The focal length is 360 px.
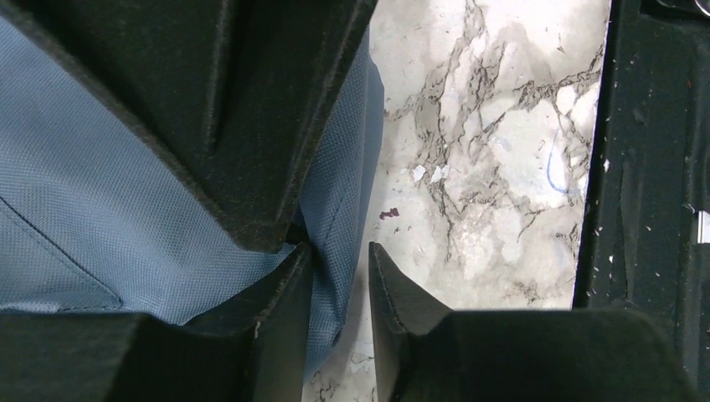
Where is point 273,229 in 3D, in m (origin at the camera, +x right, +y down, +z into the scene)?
(-0.023, 0.007, 0.099)

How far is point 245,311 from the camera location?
0.08 m

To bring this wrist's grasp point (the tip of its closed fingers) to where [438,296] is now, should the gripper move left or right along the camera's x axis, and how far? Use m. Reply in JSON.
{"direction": "right", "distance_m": 0.045}

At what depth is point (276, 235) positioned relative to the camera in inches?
3.98

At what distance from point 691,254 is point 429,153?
134 mm

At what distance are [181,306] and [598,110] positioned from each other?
0.22 metres

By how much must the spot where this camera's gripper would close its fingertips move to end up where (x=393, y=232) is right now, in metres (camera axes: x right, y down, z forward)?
(0.024, -0.006, 0.028)

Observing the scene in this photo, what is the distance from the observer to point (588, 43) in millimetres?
201

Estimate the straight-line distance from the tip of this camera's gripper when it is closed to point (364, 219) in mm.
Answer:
31

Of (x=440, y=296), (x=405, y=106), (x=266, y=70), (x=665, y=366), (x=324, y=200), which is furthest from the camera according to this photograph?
(x=405, y=106)

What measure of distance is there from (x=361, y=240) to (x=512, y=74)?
0.405 ft

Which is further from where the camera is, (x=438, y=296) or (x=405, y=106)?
(x=405, y=106)

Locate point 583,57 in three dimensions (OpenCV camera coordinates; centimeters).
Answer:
(12.5, -8.2, 19.9)

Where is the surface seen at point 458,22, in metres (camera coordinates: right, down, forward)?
(0.057, -0.105, 0.206)

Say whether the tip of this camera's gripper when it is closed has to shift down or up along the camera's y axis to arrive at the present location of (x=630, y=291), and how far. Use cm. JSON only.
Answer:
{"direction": "down", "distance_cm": 2.2}

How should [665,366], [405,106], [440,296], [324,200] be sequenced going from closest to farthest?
[665,366]
[324,200]
[440,296]
[405,106]

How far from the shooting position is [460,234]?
0.578 feet

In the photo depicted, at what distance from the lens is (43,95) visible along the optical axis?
0.475 feet

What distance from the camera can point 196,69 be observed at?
0.07 meters

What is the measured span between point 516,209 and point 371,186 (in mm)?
73

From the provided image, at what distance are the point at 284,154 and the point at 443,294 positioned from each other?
11.5 cm

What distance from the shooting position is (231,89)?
74 mm

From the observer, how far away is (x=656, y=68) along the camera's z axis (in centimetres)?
19.7

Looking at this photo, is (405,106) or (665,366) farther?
(405,106)

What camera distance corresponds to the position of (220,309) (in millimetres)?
82

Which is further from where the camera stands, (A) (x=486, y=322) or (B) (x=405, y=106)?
(B) (x=405, y=106)
